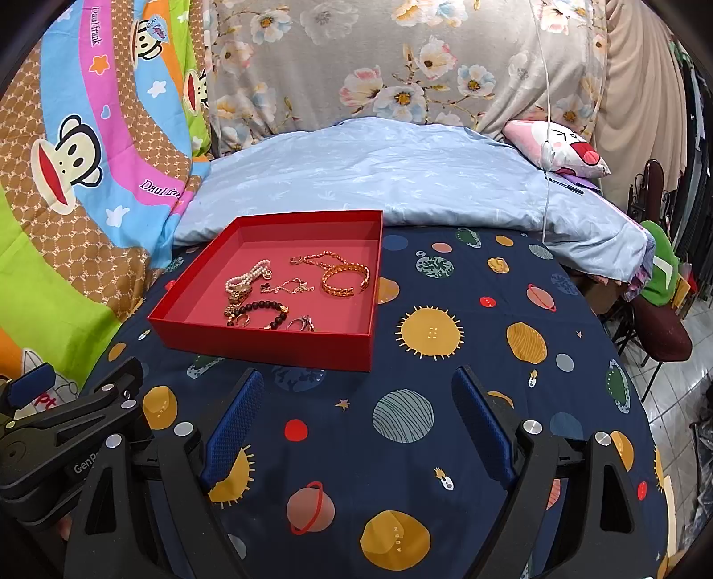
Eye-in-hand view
How much farther into the scene does the spot at [178, 104] lie than the spot at [169, 267] (millimetres)? About 131 millimeters.
how far is the spot at [143, 147] from the spot at [503, 422] in real life
(Unit: millimetres) About 838 millimeters.
Compute the depth of the spot at [317, 513] in camera coordinates. (Unit: millimetres) About 150 millimeters.
Judging from the image, how far is the spot at [470, 419] from the spot at [317, 513] (millimetres)? About 140 millimeters.
